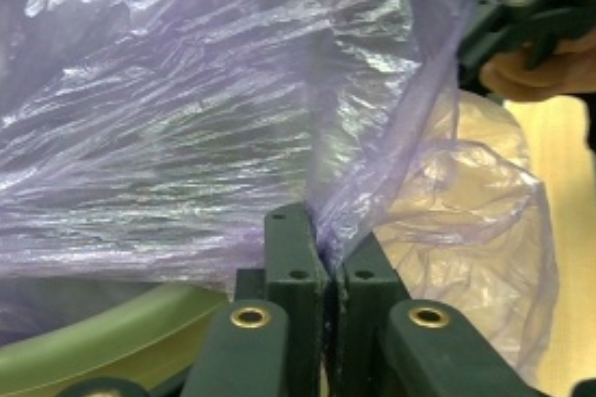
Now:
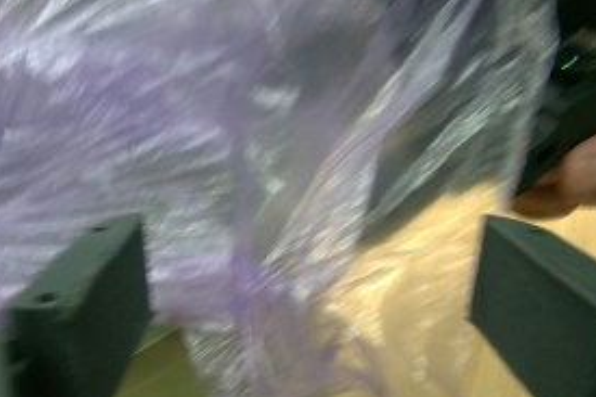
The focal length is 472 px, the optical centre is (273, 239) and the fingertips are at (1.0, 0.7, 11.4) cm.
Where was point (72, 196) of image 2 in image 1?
[136, 149]
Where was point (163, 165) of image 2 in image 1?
[241, 116]
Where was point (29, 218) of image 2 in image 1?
[85, 173]
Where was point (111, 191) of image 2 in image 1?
[181, 145]
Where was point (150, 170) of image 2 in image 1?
[226, 121]
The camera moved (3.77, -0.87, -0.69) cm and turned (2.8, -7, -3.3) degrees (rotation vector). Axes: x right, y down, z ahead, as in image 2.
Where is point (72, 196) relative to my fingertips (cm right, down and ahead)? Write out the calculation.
Same point in image 1: (136, 149)
Lens distortion: small
With the camera's turn undone = (136, 149) rotated by (-2.8, 7, 3.3) degrees = (202, 169)
Disparity in x = 202 - 72 = 130 px
Pixels from centre = 202 - 273 = -71 px
Depth = (focal length · move right - pixels from centre · move ahead) / disparity = (472 · 3.77 - (-71) · (-0.69)) / 130 = (1779.44 - 48.99) / 130 = 1730.45 / 130 = 13.3 cm
Right of the camera = (x - centre x) · depth / focal length = (72 - 273) · 13.3 / 472 = -5.7 cm
Down from the camera = (y - centre y) · depth / focal length = (196 - 239) · 13.3 / 472 = -1.2 cm
Offset = (right, down, depth) - fingertips = (-5.7, -1.2, 13.3) - (1.0, 0.7, 11.4) = (-6.7, -1.9, 1.9) cm
If I closed now, would that point be between the fingertips? no
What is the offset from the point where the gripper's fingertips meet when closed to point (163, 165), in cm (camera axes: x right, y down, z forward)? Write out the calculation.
Same point in image 1: (241, 116)
Lens distortion: small
With the camera's turn undone = (241, 116) rotated by (-2.8, 7, 3.3) degrees = (305, 140)
Disparity in x = 305 - 163 = 142 px
Pixels from centre = 305 - 273 = 32 px
Depth = (focal length · move right - pixels from centre · move ahead) / disparity = (472 · 3.77 - 32 · (-0.69)) / 142 = (1779.44 - (-22.08)) / 142 = 1801.52 / 142 = 12.7 cm
Right of the camera = (x - centre x) · depth / focal length = (163 - 273) · 12.7 / 472 = -3.0 cm
Down from the camera = (y - centre y) · depth / focal length = (165 - 239) · 12.7 / 472 = -2.0 cm
Offset = (right, down, depth) - fingertips = (-3.0, -2.0, 12.7) - (1.0, 0.7, 11.4) = (-4.0, -2.7, 1.3) cm
If I closed now, would that point be between the fingertips? no
